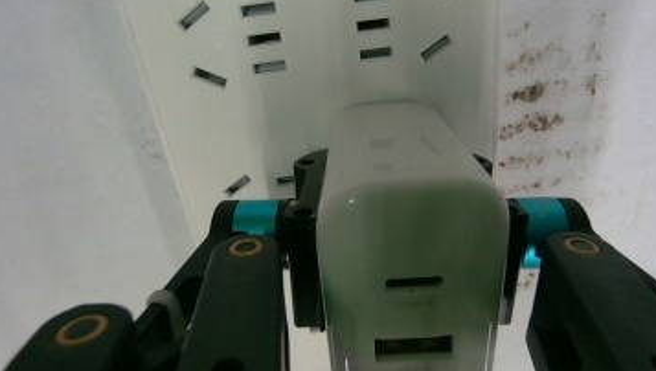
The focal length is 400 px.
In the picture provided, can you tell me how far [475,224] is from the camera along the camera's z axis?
2.44 inches

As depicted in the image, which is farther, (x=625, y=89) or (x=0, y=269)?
(x=0, y=269)

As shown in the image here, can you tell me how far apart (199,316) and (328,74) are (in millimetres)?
61

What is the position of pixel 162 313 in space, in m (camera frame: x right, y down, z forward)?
(-0.028, 0.022, 0.069)

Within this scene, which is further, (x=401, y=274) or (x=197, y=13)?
(x=197, y=13)

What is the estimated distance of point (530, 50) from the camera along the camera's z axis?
0.396 feet

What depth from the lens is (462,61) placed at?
0.095 meters

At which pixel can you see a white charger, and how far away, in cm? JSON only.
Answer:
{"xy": [408, 269], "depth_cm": 6.5}

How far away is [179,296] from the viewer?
74mm

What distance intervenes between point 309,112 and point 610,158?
0.112 metres

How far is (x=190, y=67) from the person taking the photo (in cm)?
9.5

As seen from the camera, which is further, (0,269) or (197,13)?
(0,269)

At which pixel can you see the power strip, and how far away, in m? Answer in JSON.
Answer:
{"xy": [320, 67], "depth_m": 0.095}

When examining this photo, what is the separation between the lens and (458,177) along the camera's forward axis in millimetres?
61

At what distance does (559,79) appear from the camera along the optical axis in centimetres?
12.5

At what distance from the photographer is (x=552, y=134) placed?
0.132 m

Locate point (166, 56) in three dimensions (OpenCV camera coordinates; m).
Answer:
(-0.037, -0.030, 0.094)

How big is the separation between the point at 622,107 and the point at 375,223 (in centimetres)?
11.8

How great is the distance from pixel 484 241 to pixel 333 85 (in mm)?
53
